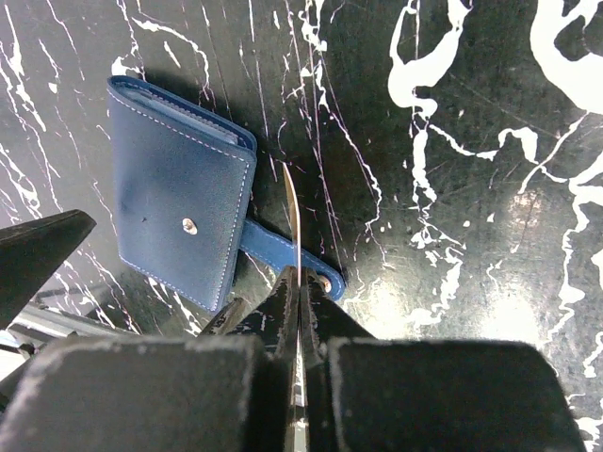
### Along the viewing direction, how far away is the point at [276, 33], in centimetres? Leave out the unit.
12.7

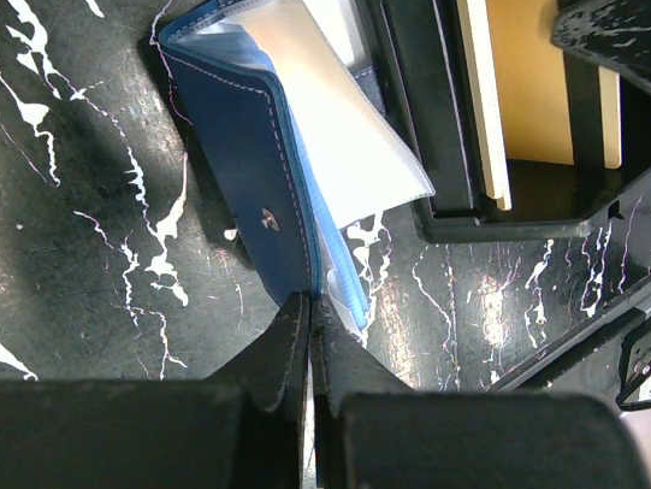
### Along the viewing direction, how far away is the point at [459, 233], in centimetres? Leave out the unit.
20.4

